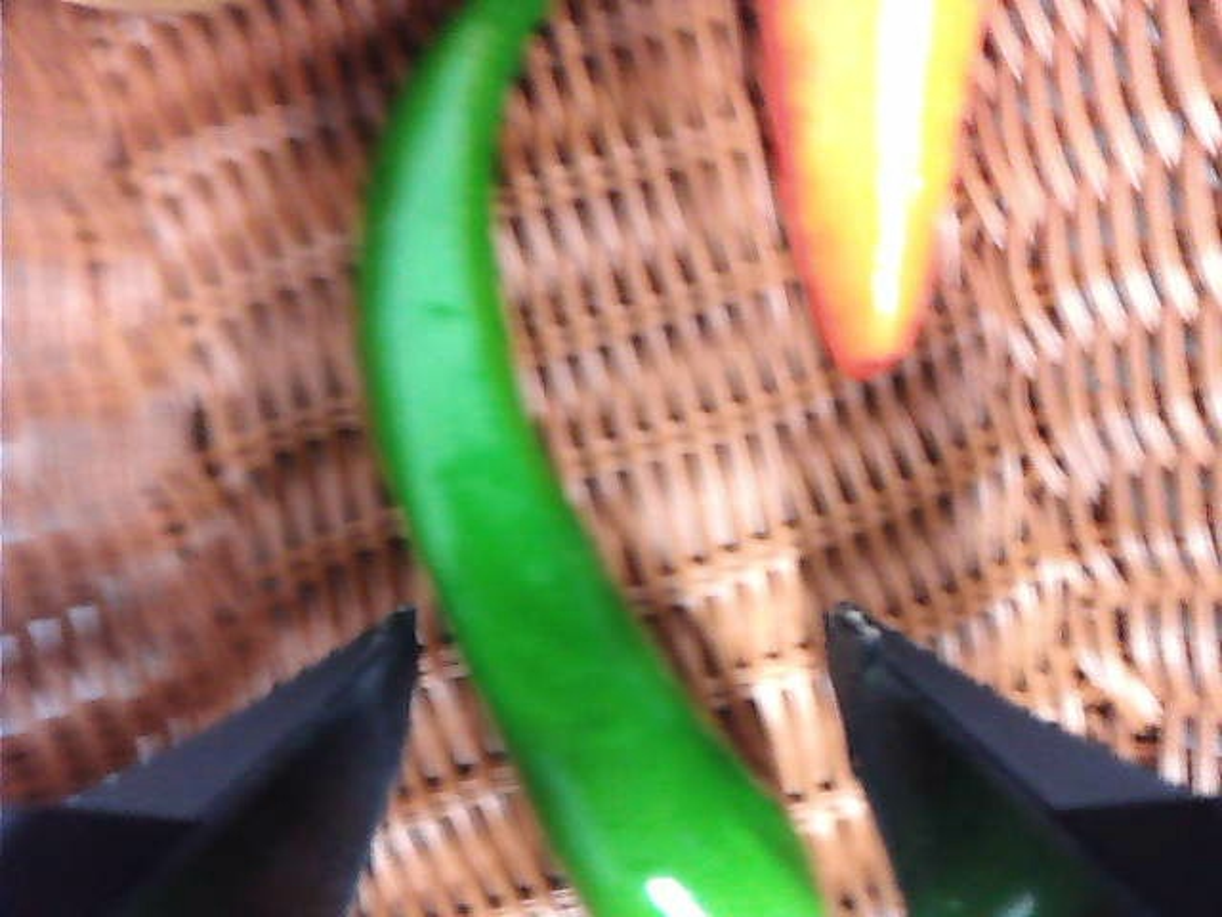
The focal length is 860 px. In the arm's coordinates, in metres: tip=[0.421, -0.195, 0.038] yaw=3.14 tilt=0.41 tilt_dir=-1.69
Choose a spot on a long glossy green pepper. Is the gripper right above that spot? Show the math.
Long glossy green pepper: pixel (503, 572)
Where the gripper would land: (624, 635)
Gap right in the image ≈ -0.017 m
Gap up in the image ≈ 0.011 m
Image right, in the arm's axes = (cos(yaw), sin(yaw)) = (cos(3.14), sin(3.14)) = (-1.000, 0.002)
Image up, in the arm's axes = (-sin(yaw), cos(yaw)) = (-0.002, -1.000)
Move = gap right × image right + gap up × image up = -0.017 × (-1.000, 0.002) + 0.011 × (-0.002, -1.000) = (0.017, -0.011) m
New position = tip + move = (0.421, -0.195) + (0.017, -0.011) = (0.438, -0.206) m
Length of the move = √(0.017² + (-0.011)²) = 0.02025 m
Lined up (within 0.02 m)? 0.02025 ≥ 0.02, so no
